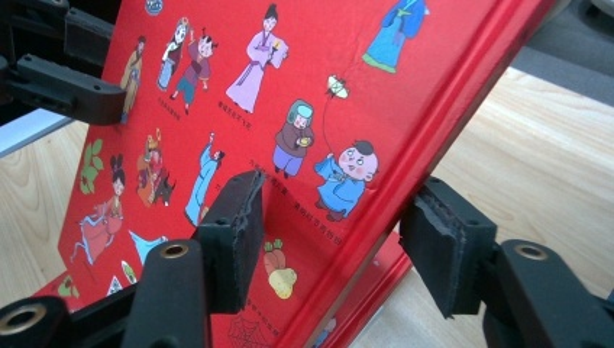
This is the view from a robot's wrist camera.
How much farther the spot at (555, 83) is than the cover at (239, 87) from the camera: 111.9 centimetres.
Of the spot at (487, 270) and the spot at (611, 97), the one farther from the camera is the spot at (611, 97).
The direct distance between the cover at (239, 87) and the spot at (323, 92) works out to 3.1 centimetres.
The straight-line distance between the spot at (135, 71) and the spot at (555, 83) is 153.2 centimetres.
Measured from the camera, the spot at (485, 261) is 6.9 centimetres away.
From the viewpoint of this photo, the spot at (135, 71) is 15.5 centimetres away.
